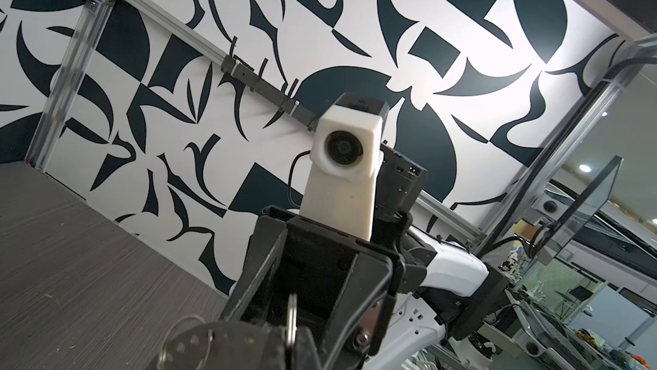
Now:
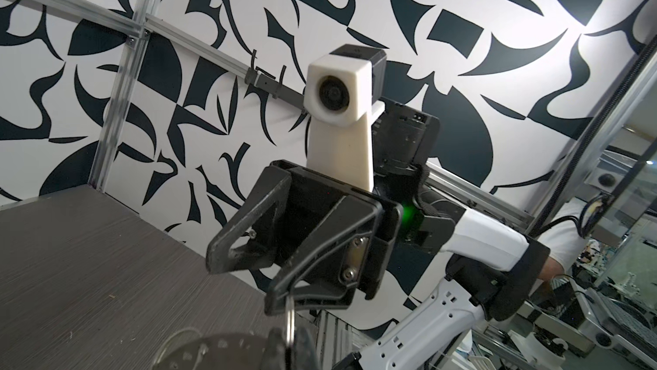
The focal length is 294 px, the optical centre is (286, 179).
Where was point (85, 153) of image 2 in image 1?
[24, 126]
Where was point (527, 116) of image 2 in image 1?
[489, 140]
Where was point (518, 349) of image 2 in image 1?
[454, 351]
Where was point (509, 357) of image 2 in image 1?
[447, 358]
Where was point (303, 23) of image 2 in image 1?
[288, 17]
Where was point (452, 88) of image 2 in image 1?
[426, 105]
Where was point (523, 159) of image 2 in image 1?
[482, 180]
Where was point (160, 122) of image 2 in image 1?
[120, 101]
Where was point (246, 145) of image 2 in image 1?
[216, 136]
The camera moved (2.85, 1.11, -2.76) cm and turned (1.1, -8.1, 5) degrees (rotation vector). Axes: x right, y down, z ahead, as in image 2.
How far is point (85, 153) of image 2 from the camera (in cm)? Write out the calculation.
Same point in image 1: (24, 126)
Lens distortion: small
Corrected for the turn = (24, 126) rotated by (-1.1, 8.1, -5) degrees = (88, 156)
Shift in x = 88 - 85 = 3 px, too small to triangulate
Depth by eye: about 79.3 cm
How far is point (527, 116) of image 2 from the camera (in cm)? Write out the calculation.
Same point in image 1: (489, 140)
Lens distortion: small
Corrected for the turn = (489, 140) rotated by (-1.1, 8.1, -5) degrees = (552, 120)
Shift in x = 552 - 527 = 25 px
Pixels from centre = 552 - 286 = 266 px
Depth = (focal length * move right - pixels from centre * move ahead) / shift = (294 * 2.85 - 266 * (-2.76)) / 25 = (837.9 - (-734.16)) / 25 = 1572.06 / 25 = 62.9 cm
